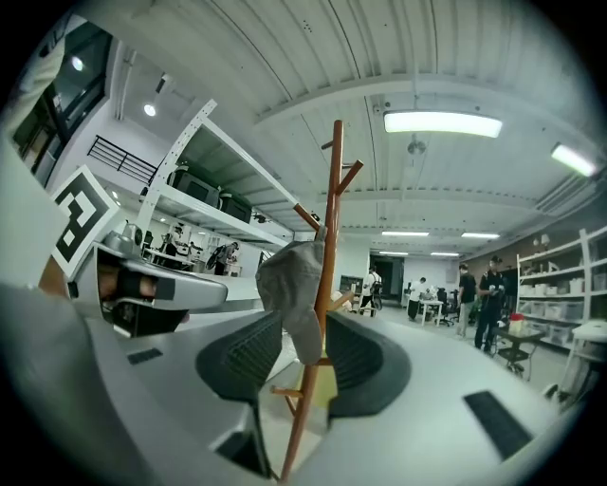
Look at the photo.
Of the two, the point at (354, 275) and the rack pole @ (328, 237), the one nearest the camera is the rack pole @ (328, 237).
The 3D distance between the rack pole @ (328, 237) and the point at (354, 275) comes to 484 cm.
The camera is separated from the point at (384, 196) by 228 cm.
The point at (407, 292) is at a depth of 422 cm.
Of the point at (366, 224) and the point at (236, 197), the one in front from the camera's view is the point at (236, 197).
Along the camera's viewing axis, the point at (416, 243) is 420 cm out.
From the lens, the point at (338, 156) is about 35 cm away.
